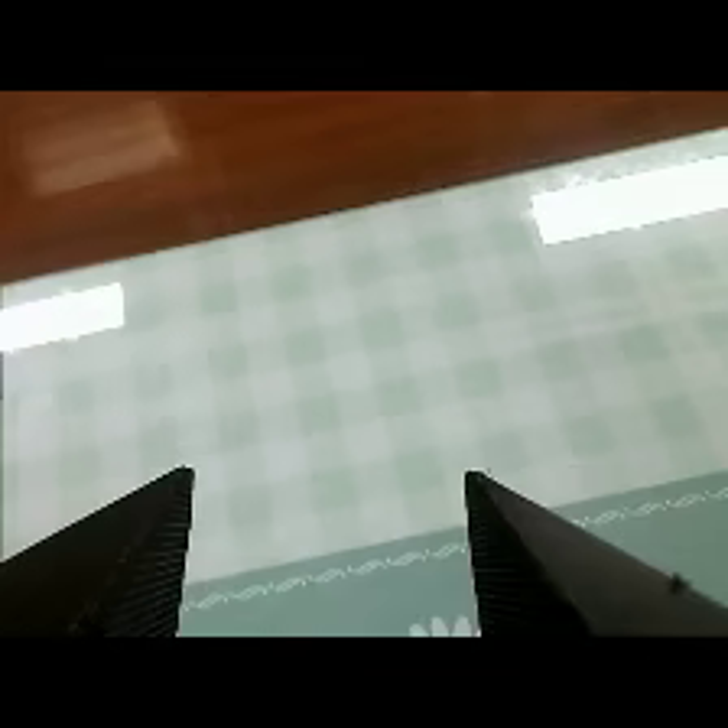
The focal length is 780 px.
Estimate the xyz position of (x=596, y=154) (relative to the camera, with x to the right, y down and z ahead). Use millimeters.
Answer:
(274, -237, 832)

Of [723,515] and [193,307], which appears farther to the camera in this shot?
[193,307]

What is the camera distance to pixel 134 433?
745 mm

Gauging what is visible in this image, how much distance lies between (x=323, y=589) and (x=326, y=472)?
104 mm

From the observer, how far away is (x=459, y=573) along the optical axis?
2.145 ft

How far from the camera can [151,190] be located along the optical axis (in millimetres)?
870

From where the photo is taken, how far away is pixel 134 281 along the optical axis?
826mm

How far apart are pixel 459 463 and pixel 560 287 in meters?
0.210

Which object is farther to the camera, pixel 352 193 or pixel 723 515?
pixel 352 193

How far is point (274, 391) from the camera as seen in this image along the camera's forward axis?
29.51 inches

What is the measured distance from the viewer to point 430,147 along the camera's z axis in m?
0.853

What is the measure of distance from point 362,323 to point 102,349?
0.265m

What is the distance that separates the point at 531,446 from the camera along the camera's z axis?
2.289ft

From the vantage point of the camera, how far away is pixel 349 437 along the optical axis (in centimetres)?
72.0

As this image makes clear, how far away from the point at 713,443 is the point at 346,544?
13.05 inches

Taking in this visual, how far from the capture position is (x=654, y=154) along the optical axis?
0.826 m

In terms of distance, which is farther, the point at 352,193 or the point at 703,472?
the point at 352,193

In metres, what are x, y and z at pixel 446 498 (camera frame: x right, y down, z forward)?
(0.095, 0.107, 0.685)

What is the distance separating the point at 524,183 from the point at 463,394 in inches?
10.10

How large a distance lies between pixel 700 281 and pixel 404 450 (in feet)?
1.091

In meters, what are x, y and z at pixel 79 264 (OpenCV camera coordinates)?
(-0.280, -0.121, 0.843)
